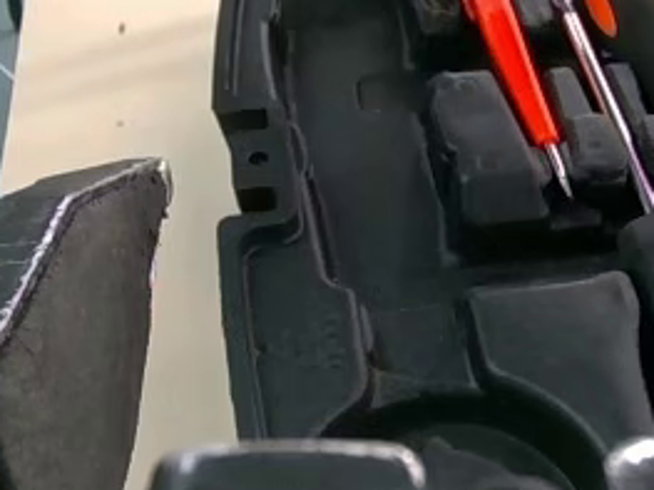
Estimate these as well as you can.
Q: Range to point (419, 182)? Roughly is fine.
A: roughly 9 inches
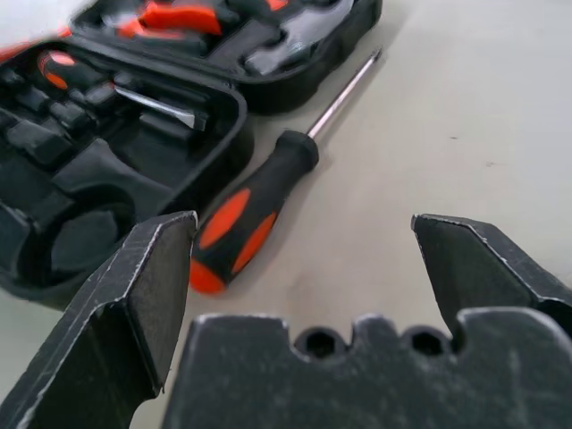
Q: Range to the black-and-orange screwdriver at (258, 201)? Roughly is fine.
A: roughly 6 inches
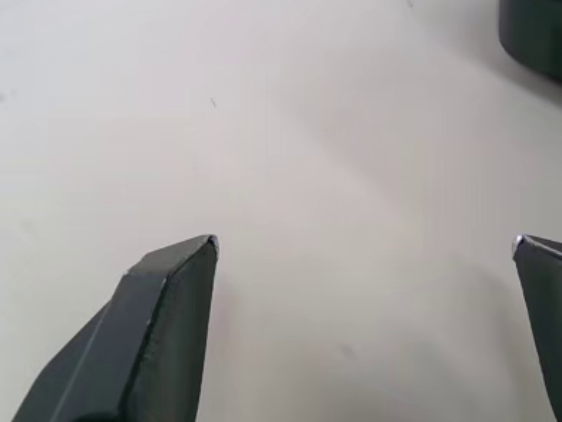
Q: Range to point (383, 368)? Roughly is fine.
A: roughly 4 inches
